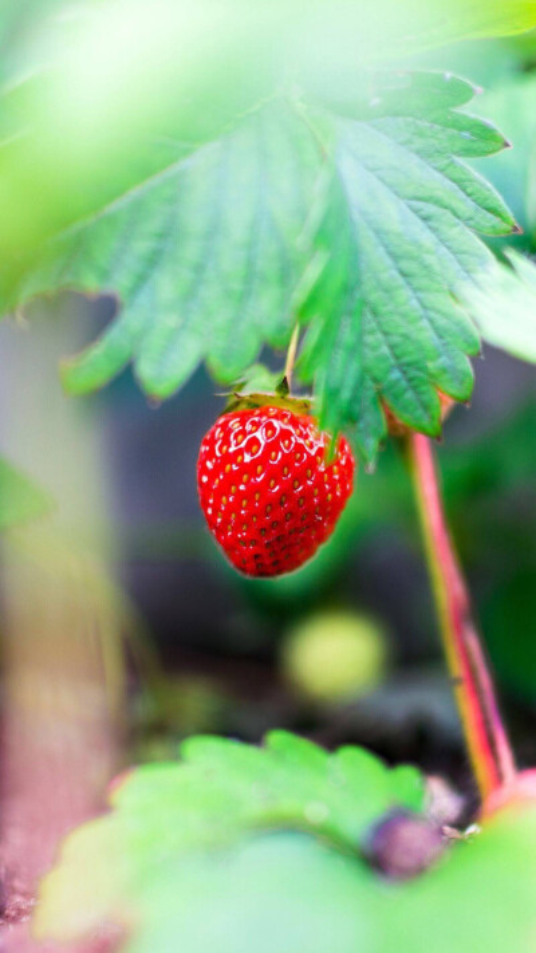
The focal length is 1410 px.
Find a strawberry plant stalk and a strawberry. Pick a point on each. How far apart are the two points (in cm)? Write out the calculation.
Strawberry plant stalk: pixel (458, 631), depth ≈ 23.7 cm
Strawberry: pixel (271, 484), depth ≈ 22.4 cm
Gap across the image ≈ 4.0 cm
Depth gap = 23.7 - 22.4 = 1.3 cm
Total distance = √(gap across the image² + depth gap²) = √(4.0² + 1.3²) = 4.2 cm
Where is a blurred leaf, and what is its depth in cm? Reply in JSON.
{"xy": [215, 818], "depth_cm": 19.2}
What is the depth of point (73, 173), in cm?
19.5
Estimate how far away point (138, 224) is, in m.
0.202
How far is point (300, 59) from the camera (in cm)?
20.3
